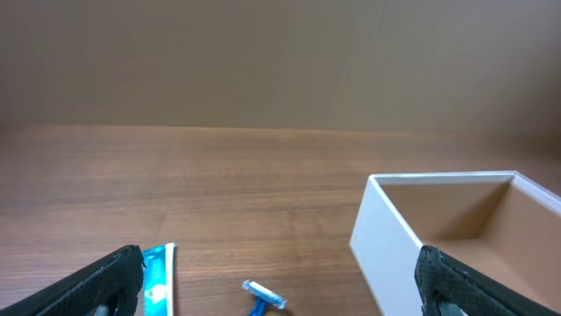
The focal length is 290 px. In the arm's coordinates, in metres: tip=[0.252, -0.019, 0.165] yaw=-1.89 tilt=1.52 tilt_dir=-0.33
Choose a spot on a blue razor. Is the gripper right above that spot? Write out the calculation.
Blue razor: pixel (267, 298)
Going straight down, the gripper lands: below the picture
Error right in the picture ≈ 0.005 m
Error up in the picture ≈ 0.097 m
Picture right, in the arm's axes = (cos(yaw), sin(yaw)) = (cos(-1.89), sin(-1.89)) = (-0.314, -0.949)
Picture up, in the arm's axes = (-sin(yaw), cos(yaw)) = (0.949, -0.314)
Move = error right · picture right + error up · picture up = 0.005 · (-0.314, -0.949) + 0.097 · (0.949, -0.314) = (0.090, -0.035) m
New position = tip + move = (0.252, -0.019) + (0.090, -0.035) = (0.342, -0.054) m
Distance to move = √(0.090² + (-0.035)²) = 0.097 m
Lined up (within 0.02 m)? 0.097 ≥ 0.02, so no
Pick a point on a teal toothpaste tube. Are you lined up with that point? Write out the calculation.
Teal toothpaste tube: pixel (159, 255)
Going straight down, the gripper lands: below the picture
Error right in the picture ≈ -0.112 m
Error up in the picture ≈ 0.144 m
Picture right, in the arm's axes = (cos(yaw), sin(yaw)) = (cos(-1.89), sin(-1.89)) = (-0.314, -0.949)
Picture up, in the arm's axes = (-sin(yaw), cos(yaw)) = (0.949, -0.314)
Move = error right · picture right + error up · picture up = -0.112 · (-0.314, -0.949) + 0.144 · (0.949, -0.314) = (0.172, 0.061) m
New position = tip + move = (0.252, -0.019) + (0.172, 0.061) = (0.424, 0.042) m
Distance to move = √(0.172² + 0.061²) = 0.182 m
Lined up (within 0.02 m)? 0.182 ≥ 0.02, so no
